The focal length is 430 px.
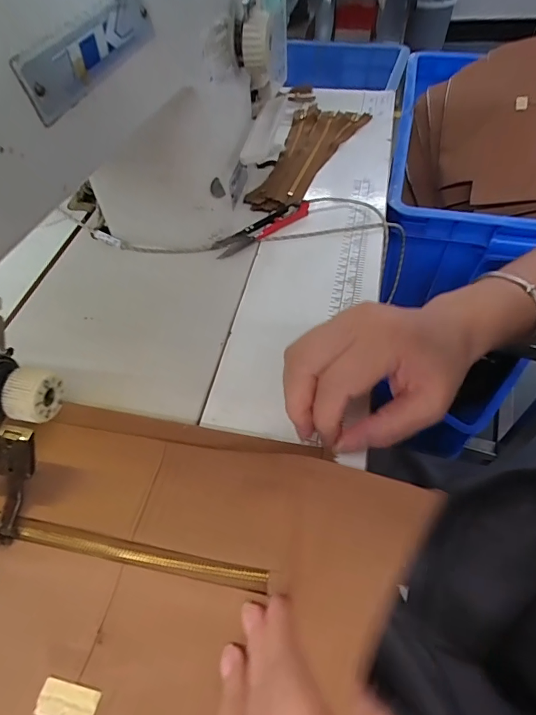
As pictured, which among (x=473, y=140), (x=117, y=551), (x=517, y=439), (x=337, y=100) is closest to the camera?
(x=117, y=551)

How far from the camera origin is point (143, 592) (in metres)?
0.23

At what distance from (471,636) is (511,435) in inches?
23.15

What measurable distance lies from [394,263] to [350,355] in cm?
38.8

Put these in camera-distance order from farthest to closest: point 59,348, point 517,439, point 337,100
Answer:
point 517,439 → point 337,100 → point 59,348

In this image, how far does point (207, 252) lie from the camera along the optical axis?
392 mm

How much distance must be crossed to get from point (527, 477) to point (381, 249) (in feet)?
0.82

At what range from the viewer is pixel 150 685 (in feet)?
0.67

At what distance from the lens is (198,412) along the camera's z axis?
29.4 centimetres

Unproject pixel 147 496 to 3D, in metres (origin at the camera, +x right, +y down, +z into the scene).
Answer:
(-0.071, 0.082, 0.255)

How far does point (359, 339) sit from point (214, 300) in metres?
0.16

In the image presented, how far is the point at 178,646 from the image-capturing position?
0.21 metres

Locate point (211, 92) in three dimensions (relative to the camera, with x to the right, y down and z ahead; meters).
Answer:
(-0.042, -0.197, 0.319)

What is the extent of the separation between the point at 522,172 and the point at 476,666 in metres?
0.80

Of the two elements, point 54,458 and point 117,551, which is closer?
point 117,551

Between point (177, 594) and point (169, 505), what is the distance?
0.05 metres

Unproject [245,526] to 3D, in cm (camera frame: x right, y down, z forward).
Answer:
(-1.3, 9.4, 23.9)

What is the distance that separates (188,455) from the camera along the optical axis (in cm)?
26.6

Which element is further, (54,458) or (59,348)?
(59,348)

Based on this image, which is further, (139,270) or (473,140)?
(473,140)

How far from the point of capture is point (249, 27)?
0.33 metres

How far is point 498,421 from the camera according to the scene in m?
0.87

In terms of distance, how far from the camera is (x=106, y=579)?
23.1cm
